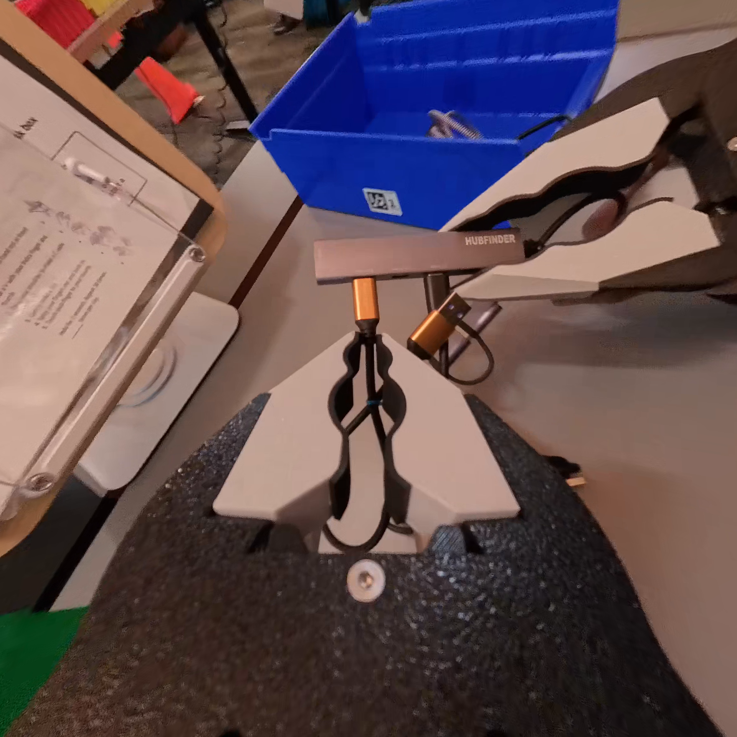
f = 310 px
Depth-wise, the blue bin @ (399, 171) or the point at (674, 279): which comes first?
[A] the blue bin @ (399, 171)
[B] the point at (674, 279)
B
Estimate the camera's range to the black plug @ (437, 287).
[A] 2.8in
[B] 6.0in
B
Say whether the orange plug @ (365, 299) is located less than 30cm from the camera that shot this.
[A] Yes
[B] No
A
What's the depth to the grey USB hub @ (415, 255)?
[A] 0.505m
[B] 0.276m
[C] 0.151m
C
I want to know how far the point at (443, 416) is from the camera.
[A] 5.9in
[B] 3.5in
B
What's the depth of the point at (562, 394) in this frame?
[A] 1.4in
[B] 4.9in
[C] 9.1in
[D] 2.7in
C
